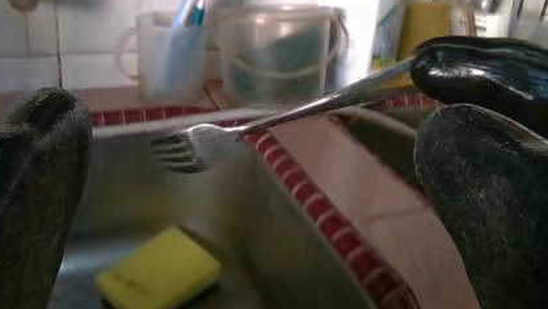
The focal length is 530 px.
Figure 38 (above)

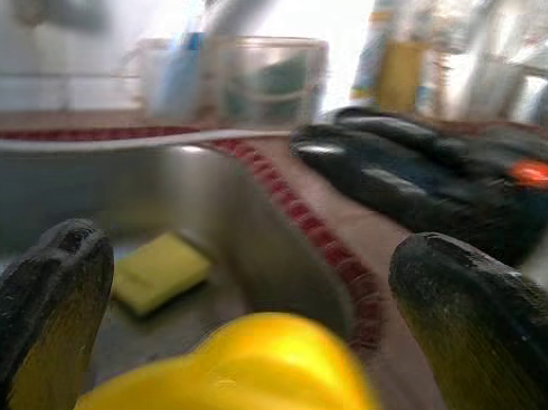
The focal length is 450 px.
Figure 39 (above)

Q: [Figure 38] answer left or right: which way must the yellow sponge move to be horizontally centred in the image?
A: Right.
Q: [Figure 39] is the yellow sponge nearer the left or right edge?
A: Left.
